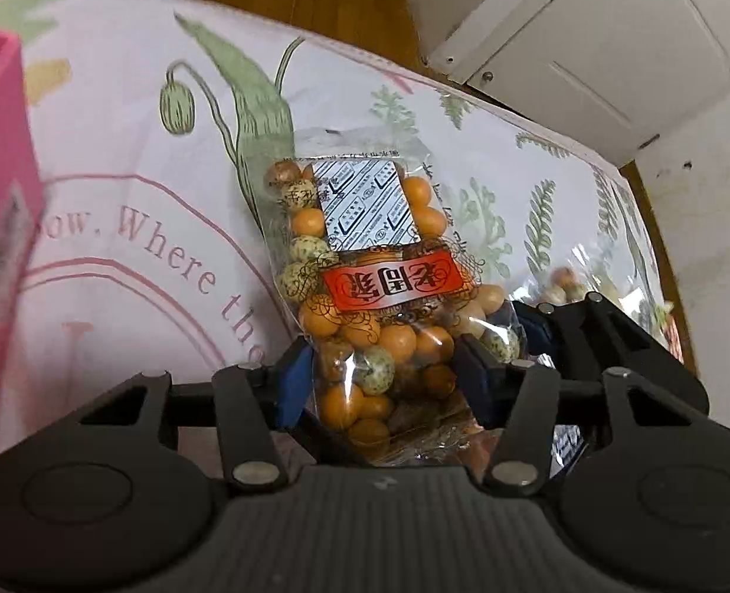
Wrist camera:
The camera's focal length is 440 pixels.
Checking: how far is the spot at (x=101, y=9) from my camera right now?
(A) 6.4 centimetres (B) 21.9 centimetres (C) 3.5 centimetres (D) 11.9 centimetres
B
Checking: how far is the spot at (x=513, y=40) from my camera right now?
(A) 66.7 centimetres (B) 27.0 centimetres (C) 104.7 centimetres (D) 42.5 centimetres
C
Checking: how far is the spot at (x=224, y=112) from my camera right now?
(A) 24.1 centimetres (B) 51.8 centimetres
A
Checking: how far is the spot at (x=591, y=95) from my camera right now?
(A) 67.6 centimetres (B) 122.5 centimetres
B
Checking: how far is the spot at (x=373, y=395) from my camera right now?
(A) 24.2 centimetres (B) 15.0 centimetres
B
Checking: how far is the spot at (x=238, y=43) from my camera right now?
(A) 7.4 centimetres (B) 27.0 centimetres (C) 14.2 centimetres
B
